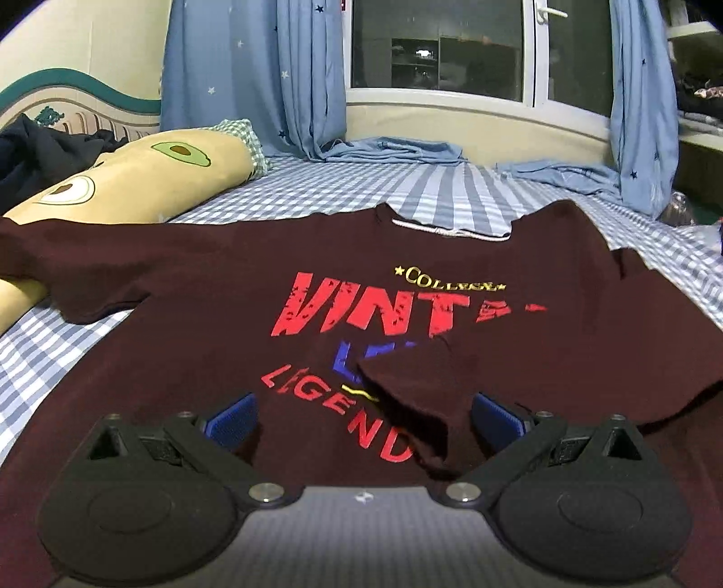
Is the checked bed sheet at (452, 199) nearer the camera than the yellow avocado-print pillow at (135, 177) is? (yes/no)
no
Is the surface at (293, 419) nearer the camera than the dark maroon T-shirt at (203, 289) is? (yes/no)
yes
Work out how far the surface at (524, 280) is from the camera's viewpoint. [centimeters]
I'd say 31.6 cm.
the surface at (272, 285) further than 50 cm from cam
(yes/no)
no
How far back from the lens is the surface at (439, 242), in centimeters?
Maybe 41.3 cm.
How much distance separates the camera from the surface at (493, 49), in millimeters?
The depth is 1024 mm.
